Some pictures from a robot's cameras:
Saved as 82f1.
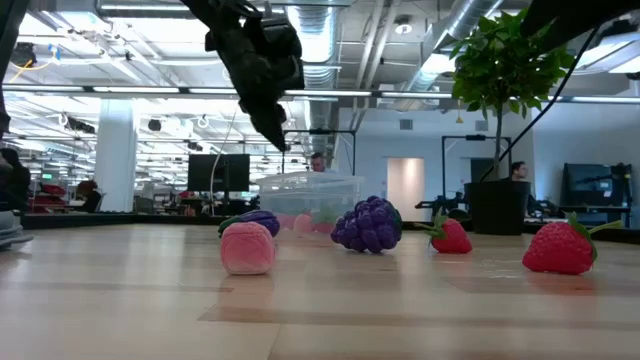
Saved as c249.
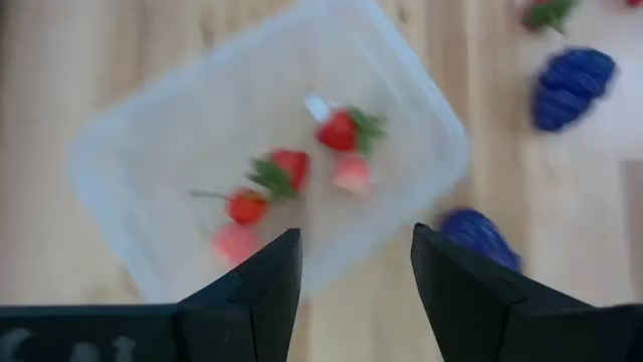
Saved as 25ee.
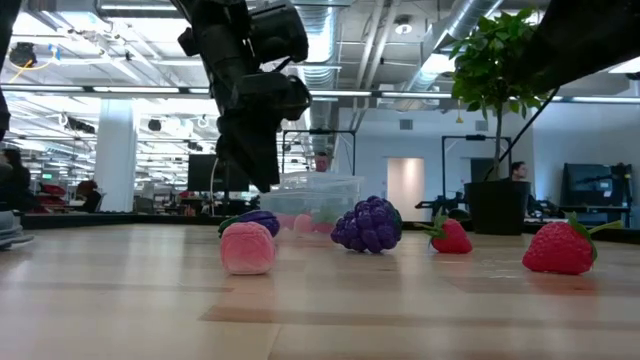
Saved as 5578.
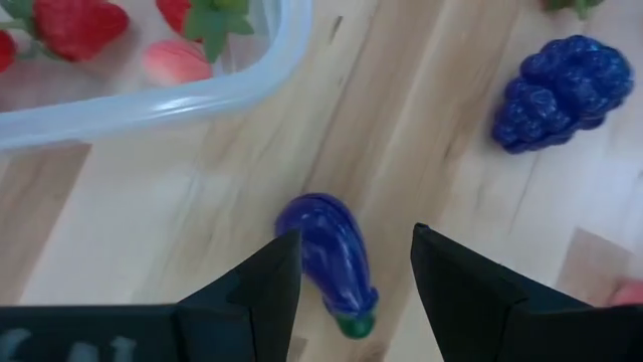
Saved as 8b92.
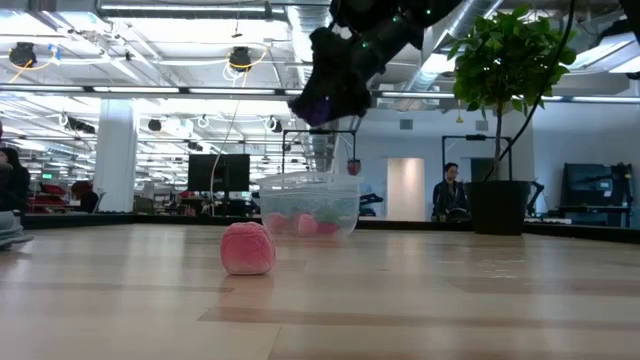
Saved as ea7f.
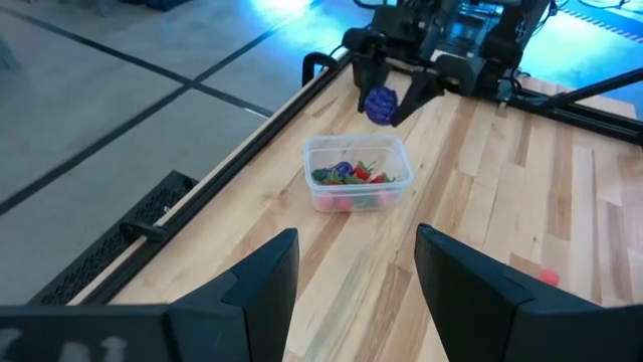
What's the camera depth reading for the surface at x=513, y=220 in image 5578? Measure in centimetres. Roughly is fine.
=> Around 19 centimeters
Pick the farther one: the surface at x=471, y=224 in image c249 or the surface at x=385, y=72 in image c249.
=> The surface at x=385, y=72 in image c249
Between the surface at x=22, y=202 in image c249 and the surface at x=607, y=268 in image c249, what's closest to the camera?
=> The surface at x=22, y=202 in image c249
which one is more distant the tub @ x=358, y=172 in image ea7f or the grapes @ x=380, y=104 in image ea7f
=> The tub
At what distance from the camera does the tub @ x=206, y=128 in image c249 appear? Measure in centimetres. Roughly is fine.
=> Around 24 centimeters
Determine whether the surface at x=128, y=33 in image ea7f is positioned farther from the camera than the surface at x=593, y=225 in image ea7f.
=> Yes
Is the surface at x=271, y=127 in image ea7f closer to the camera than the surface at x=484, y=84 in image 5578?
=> No
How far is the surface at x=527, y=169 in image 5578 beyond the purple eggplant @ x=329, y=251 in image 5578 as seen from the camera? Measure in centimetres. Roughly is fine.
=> Around 5 centimeters
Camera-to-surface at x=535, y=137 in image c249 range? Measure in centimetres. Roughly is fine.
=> Around 27 centimeters
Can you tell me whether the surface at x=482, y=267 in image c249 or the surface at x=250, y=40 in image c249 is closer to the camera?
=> The surface at x=482, y=267 in image c249
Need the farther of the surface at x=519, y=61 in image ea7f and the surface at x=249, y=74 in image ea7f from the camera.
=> The surface at x=249, y=74 in image ea7f
